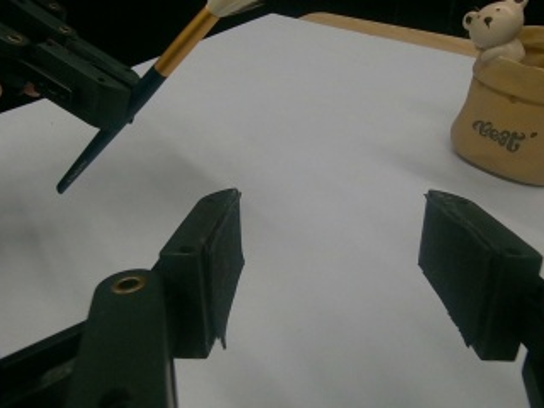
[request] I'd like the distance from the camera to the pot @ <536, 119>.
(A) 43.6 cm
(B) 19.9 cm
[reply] B
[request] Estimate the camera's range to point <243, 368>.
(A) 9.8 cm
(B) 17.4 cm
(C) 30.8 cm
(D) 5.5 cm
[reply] B
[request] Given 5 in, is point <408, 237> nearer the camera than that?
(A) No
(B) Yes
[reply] A
